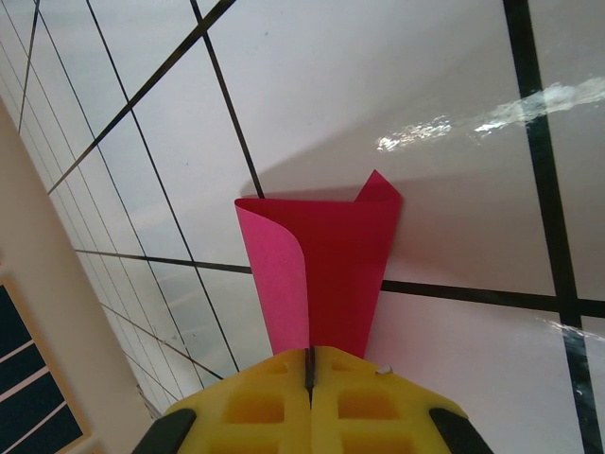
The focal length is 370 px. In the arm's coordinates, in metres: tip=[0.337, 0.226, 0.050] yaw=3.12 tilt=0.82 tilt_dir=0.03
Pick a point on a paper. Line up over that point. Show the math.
Paper: at (318, 254)
Going straight down, the gripper lands at: (400, 299)
Offset right in the picture ≈ -0.017 m
Offset up in the picture ≈ 0.017 m
Picture right, in the arm's axes = (cos(yaw), sin(yaw)) = (cos(3.12), sin(3.12)) = (-1.000, 0.022)
Picture up, in the arm's axes = (-sin(yaw), cos(yaw)) = (-0.022, -1.000)
Move = offset right × picture right + offset up × picture up = -0.017 × (-1.000, 0.022) + 0.017 × (-0.022, -1.000) = (0.017, -0.017) m
New position = tip + move = (0.337, 0.226) + (0.017, -0.017) = (0.354, 0.209) m
Length of the move = √(0.017² + (-0.017)²) = 0.024 m
Lined up to begin with (within 0.02 m)? 0.024 ≥ 0.02, so no
